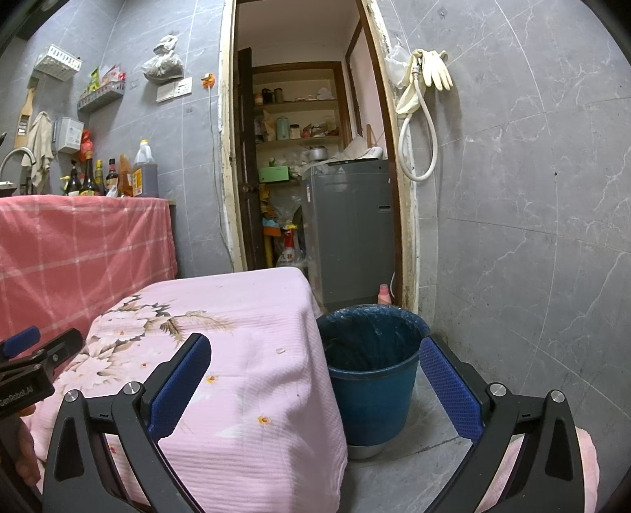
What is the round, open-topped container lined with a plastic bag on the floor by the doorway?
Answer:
A trash bin
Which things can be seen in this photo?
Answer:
There are cloth-covered surfaces, a lined bin, bottles, gloves, a hose, a doorway, stocked shelves, a grey appliance and black gripper jaws.
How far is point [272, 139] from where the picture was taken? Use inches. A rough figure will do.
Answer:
80
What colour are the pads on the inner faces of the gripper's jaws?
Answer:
Blue
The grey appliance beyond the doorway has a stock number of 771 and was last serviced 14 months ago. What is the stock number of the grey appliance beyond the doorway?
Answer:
Its stock number is 771.
